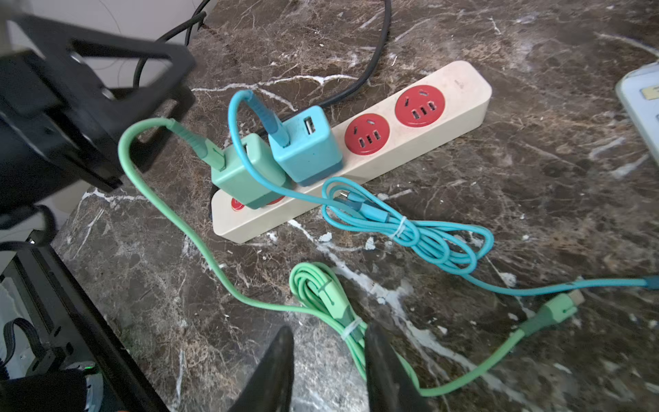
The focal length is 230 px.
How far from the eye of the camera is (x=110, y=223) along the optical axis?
1.020 feet

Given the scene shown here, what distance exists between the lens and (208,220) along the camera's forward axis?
25.3 cm

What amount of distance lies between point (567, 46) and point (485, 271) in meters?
0.190

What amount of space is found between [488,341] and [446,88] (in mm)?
167

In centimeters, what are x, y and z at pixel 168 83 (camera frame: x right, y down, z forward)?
(-11.3, -8.0, 16.2)

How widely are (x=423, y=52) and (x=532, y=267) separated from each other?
0.205m

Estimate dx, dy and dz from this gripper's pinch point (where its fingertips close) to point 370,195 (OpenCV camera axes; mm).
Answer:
(31, -57, 74)

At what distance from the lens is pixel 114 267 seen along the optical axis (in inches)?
10.97

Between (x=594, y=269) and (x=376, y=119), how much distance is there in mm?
164

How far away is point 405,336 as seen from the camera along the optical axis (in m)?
0.157

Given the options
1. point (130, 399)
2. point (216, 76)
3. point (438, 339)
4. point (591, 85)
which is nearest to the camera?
point (438, 339)

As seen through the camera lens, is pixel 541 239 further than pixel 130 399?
No

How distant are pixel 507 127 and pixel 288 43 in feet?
0.922

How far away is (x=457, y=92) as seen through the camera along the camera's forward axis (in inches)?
6.91

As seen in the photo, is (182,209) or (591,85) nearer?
(591,85)

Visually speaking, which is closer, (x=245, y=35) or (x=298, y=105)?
(x=298, y=105)

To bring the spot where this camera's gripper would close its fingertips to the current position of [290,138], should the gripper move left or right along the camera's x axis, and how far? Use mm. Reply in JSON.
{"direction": "left", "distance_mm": 25}

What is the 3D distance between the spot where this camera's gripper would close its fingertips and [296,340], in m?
0.100

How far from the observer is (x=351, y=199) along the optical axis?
0.565 feet

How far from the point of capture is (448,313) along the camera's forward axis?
0.502 ft

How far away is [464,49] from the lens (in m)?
0.220

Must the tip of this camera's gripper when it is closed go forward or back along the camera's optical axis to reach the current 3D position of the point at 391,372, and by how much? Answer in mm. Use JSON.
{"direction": "back", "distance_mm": 28}

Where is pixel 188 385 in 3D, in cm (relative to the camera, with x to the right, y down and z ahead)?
(-12.0, 14.5, 19.7)

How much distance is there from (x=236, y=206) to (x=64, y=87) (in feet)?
0.384

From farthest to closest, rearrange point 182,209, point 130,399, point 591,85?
1. point 182,209
2. point 130,399
3. point 591,85

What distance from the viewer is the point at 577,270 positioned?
5.50 inches

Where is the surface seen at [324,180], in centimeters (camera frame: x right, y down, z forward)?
(-0.3, -1.8, 18.5)
